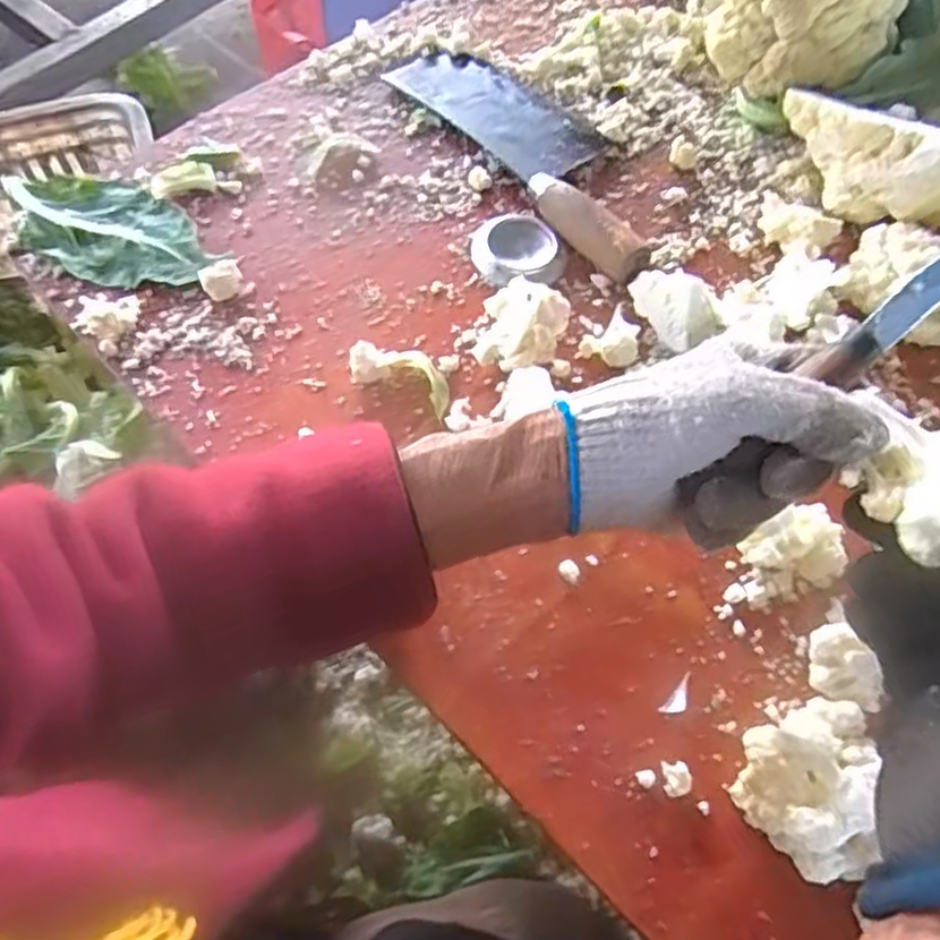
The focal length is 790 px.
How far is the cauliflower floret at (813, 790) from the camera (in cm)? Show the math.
Edge pixels: (817, 696), (817, 884)
True size ≈ 8.5 cm
Size in the image = 884 − 696 = 188 px
Distance from the camera = focal length × true size ÷ size in the image = 790 × 8.5 ÷ 188 = 35.7 cm
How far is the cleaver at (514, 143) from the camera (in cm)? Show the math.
Edge pixels: (419, 57), (648, 261)
True size ≈ 21.4 cm
Size in the image = √((648 − 419)² + (261 − 57)²) = 307 px
Distance from the camera = focal length × true size ÷ size in the image = 790 × 21.4 ÷ 307 = 55.1 cm
